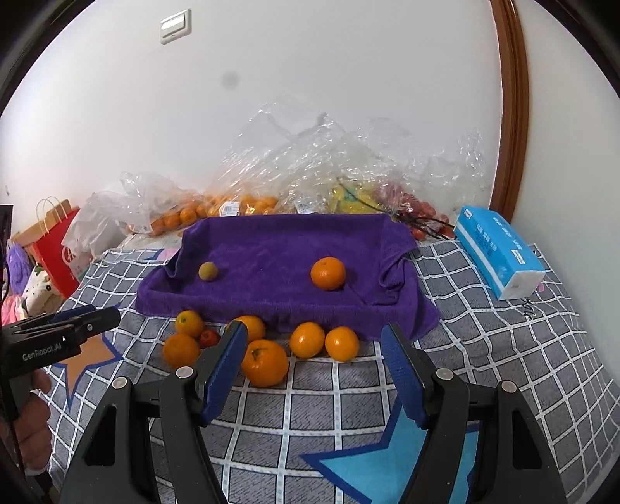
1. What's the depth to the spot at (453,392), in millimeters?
61mm
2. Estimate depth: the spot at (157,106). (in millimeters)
397mm
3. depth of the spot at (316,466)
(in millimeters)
131mm
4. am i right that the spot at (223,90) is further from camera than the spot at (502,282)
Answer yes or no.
yes
